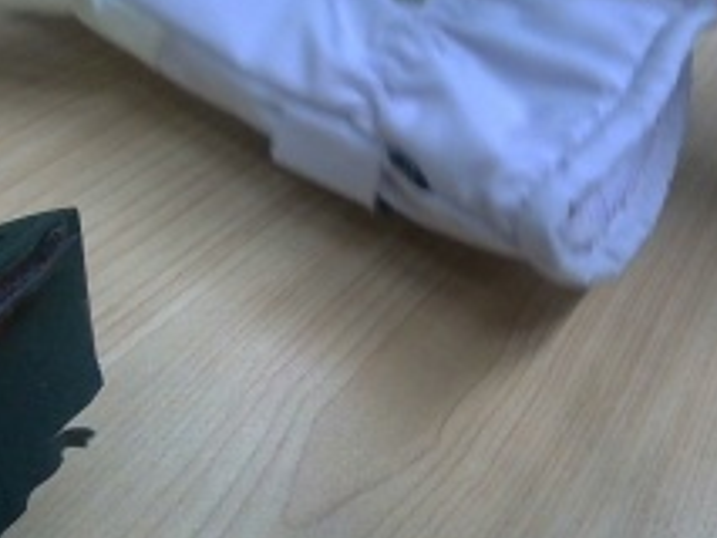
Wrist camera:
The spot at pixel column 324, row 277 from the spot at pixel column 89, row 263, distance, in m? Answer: 0.057 m
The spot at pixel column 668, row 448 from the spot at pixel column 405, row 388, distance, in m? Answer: 0.055 m
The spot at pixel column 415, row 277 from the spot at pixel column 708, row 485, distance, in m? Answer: 0.078 m
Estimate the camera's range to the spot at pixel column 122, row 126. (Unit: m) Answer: 0.219 m
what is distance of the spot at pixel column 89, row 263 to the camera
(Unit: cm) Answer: 17.6 cm
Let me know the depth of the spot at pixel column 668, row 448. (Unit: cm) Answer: 15.2 cm
